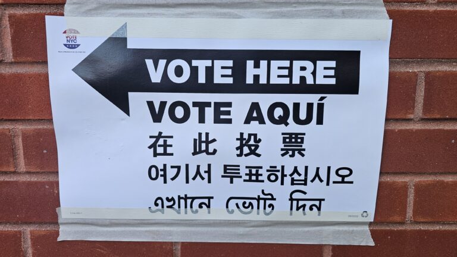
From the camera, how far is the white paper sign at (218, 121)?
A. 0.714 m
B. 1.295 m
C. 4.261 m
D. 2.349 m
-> A
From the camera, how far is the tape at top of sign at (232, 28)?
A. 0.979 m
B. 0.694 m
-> B
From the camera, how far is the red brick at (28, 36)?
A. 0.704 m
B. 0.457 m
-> A
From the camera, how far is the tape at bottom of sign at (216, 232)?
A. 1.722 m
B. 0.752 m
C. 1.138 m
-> B
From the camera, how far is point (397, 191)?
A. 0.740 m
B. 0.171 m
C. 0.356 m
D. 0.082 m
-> A
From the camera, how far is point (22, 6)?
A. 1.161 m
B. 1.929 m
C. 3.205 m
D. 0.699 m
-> D
